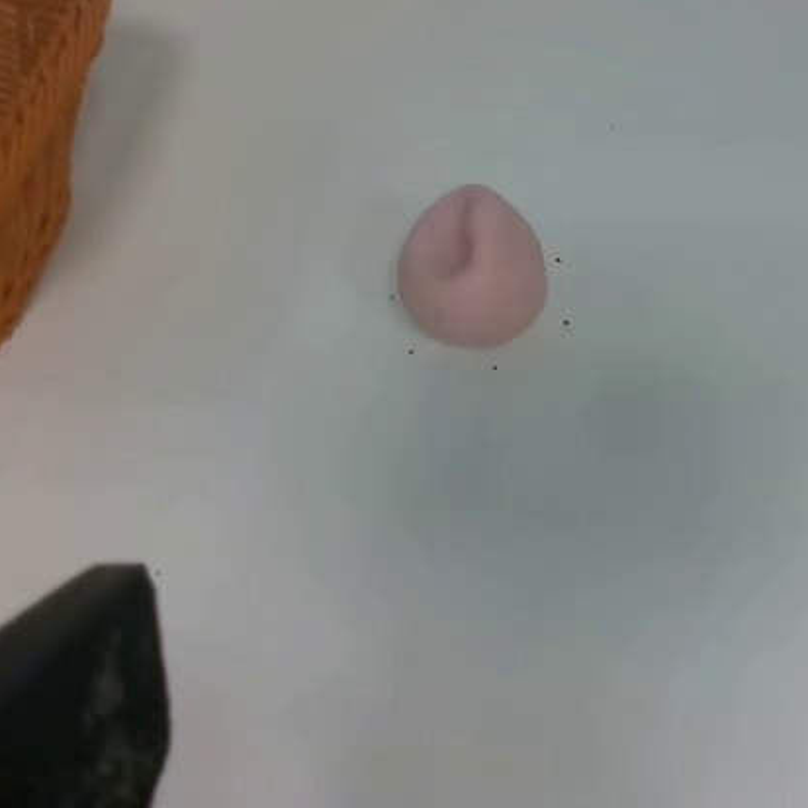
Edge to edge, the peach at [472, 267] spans 64 mm.
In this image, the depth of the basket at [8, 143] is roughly 443 mm.
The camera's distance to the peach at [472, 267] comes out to 480 mm.
